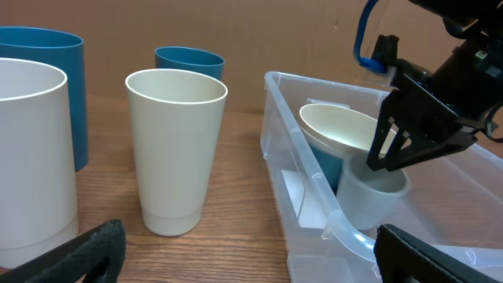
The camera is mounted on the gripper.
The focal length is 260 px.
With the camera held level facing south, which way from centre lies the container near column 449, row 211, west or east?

west

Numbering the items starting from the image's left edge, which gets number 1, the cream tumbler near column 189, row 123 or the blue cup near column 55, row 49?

the blue cup

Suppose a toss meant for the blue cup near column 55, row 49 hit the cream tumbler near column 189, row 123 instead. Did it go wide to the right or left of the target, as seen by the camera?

right

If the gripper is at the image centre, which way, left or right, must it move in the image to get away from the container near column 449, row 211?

left

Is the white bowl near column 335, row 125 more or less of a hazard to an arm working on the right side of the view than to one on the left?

more

